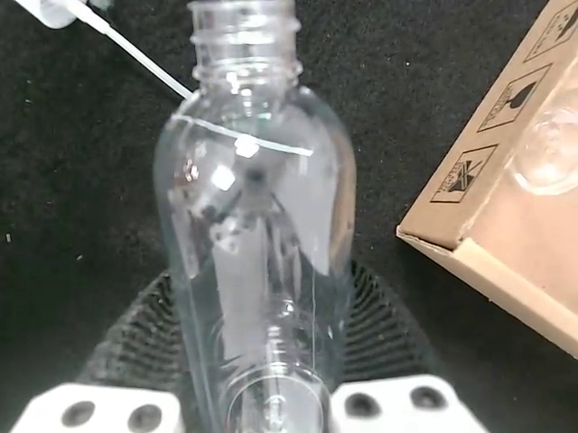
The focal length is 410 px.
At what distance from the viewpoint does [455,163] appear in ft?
0.480

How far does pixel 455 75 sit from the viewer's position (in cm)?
15.7

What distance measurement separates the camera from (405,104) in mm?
157

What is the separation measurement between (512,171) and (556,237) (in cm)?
3.2

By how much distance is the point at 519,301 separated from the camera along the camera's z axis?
0.115m

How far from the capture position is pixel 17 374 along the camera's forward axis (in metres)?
0.159

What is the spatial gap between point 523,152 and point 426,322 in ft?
0.248

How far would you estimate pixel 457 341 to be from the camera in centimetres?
16.3

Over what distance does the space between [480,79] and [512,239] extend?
63 millimetres

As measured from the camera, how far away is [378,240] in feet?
0.524

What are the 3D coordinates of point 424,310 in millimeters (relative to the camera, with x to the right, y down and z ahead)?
(56, 39, 162)

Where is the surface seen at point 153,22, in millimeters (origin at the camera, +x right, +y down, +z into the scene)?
(-48, -69, 151)

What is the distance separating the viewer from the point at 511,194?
16.0 centimetres

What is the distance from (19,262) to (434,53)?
176mm

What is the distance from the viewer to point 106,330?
15.9cm

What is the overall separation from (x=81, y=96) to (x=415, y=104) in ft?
0.410

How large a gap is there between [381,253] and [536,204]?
64mm

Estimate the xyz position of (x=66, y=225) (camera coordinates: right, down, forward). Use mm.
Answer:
(-82, 5, 156)
